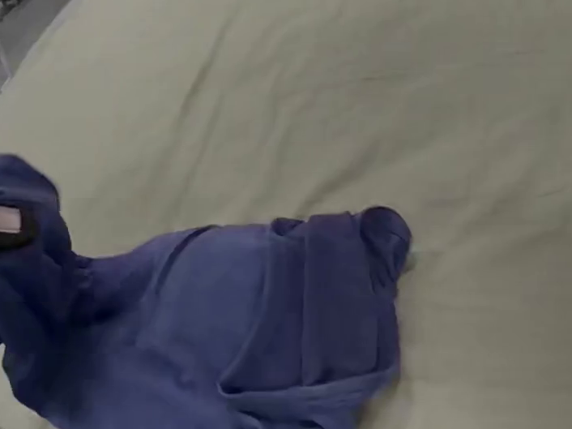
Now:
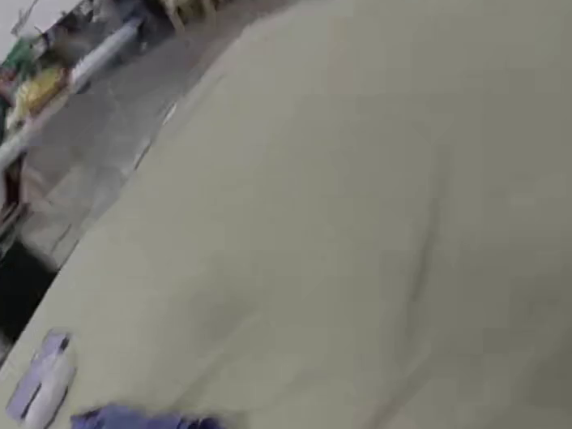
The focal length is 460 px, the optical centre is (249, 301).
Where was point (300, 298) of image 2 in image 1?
[105, 141]
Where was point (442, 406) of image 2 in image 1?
[188, 189]
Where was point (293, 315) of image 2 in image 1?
[98, 154]
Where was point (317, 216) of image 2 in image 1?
[128, 80]
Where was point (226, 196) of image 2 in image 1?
[69, 84]
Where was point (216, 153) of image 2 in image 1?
[70, 53]
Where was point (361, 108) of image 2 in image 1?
out of view
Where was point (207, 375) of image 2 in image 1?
hidden
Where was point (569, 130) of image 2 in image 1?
out of view
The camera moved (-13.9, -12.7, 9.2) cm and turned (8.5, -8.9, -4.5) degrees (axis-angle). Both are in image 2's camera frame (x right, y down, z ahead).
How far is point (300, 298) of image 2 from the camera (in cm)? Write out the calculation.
Same point in image 1: (105, 141)
Lens distortion: too large to triangulate
Depth by eye ~ 50.4 cm
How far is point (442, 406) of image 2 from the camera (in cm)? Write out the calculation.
Same point in image 1: (188, 189)
Lens distortion: too large to triangulate
Depth by eye ~ 34.3 cm
